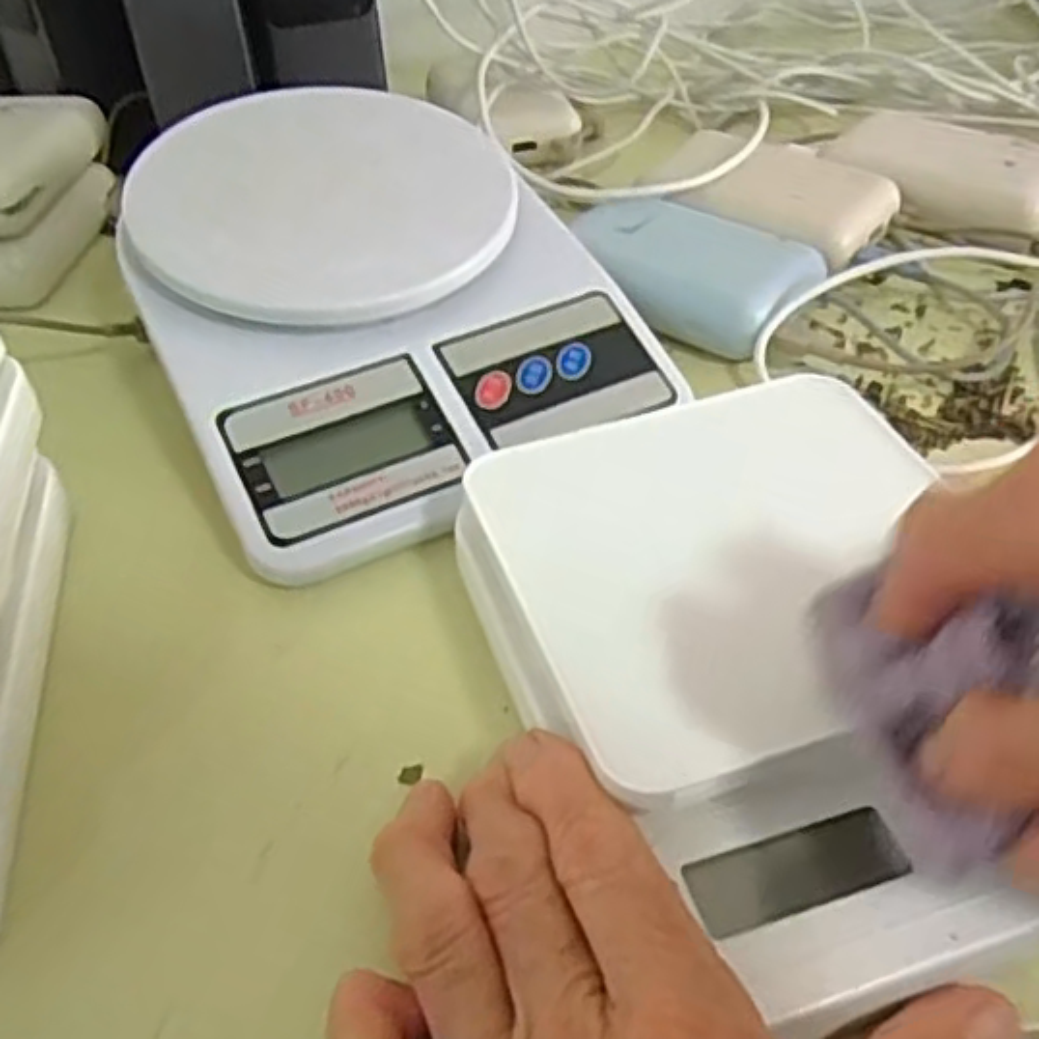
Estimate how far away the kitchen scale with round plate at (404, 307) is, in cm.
39.4
